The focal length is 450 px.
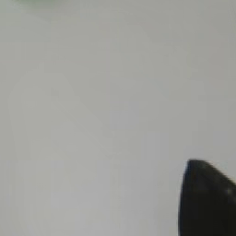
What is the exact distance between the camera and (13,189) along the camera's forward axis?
0.354 meters

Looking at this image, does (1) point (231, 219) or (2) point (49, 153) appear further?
(2) point (49, 153)

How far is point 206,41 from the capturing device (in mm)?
410

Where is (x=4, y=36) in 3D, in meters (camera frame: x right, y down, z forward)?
(-0.110, -0.079, 0.426)

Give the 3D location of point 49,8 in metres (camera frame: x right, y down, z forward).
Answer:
(-0.068, -0.109, 0.439)

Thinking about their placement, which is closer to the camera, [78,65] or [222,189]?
[222,189]

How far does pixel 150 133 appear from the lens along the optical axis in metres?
0.372

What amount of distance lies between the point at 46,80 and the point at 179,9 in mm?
142

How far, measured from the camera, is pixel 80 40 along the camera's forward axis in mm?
419

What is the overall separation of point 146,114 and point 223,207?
0.280 metres

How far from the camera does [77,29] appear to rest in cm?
42.5

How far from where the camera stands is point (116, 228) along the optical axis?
0.338m

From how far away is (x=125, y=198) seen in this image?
13.69 inches

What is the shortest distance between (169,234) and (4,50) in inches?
8.62

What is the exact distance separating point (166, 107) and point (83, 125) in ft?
0.228

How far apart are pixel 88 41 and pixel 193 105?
11.2cm

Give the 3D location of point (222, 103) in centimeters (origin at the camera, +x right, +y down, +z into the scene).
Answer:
(8.3, -1.2, 38.1)

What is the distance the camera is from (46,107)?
1.270 feet

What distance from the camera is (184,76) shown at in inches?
15.55

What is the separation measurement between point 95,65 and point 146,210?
13.6 cm

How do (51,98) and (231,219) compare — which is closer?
(231,219)
